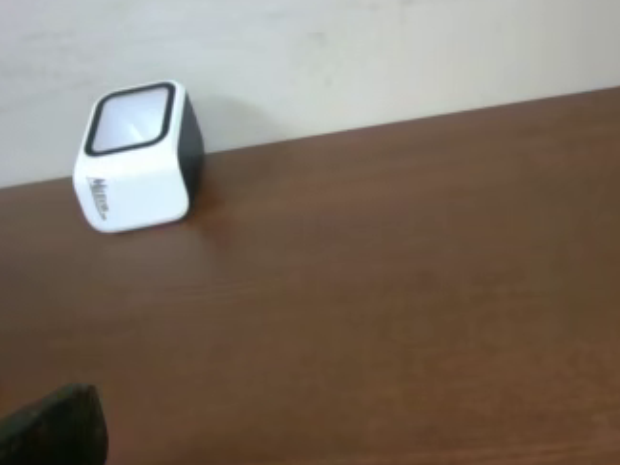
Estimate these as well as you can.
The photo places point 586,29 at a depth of 21.6 in.
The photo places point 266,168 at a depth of 23.8 in.
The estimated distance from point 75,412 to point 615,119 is 21.2 in.
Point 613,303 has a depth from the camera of 13.2 in.
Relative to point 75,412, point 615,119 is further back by 16.7 in.
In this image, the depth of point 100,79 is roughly 25.3 in.
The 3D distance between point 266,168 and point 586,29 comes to 13.2 in.
